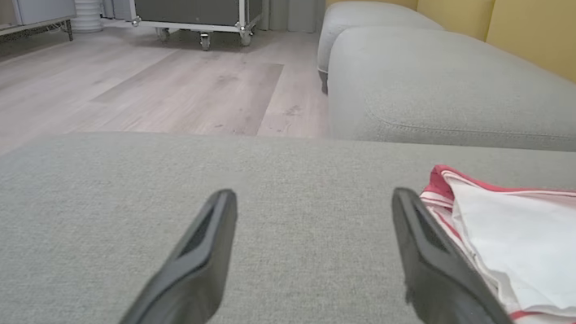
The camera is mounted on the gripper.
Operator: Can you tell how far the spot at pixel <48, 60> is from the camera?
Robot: about 2.24 m
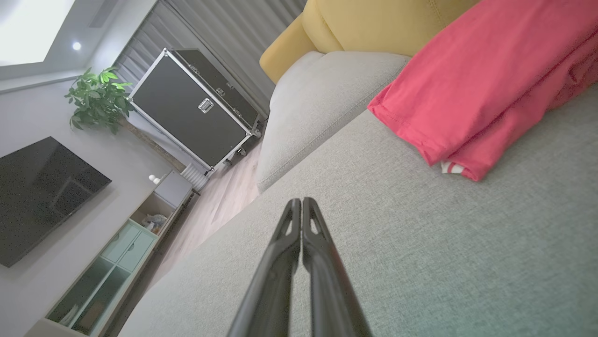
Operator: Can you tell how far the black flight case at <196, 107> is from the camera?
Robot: about 2.48 m
